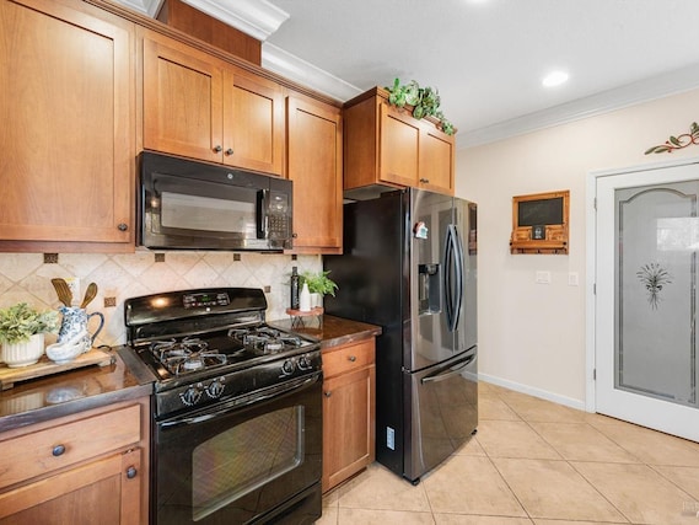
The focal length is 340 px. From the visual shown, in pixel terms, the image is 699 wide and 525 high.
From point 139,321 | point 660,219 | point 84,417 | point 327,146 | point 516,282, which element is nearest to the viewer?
point 84,417

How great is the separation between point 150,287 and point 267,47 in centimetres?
166

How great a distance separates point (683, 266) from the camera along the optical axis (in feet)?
8.73

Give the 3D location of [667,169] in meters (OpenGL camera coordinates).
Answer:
(2.42, 0.71, -2.70)

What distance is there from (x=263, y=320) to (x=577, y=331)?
9.20 ft

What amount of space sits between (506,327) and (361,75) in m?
2.80

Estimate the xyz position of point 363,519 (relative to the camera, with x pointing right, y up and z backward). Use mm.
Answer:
(67, -1366, -1792)

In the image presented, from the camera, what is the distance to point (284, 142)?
78.2 inches

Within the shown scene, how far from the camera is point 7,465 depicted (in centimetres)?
91

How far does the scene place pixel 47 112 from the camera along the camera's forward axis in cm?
122

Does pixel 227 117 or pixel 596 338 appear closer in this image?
pixel 227 117

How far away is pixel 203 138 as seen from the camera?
5.28 feet

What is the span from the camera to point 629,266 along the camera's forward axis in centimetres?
289

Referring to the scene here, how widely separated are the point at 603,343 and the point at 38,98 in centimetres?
403

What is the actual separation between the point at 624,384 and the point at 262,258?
315cm

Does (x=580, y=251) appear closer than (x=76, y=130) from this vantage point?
No

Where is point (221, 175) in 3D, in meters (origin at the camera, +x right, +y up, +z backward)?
(-0.63, 0.43, -1.61)

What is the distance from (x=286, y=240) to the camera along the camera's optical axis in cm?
189

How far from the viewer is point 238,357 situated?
148 centimetres

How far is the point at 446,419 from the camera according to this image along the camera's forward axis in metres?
2.29

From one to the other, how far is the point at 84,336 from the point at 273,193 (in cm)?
108

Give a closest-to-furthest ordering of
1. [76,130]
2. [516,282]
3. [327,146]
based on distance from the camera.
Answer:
[76,130] → [327,146] → [516,282]
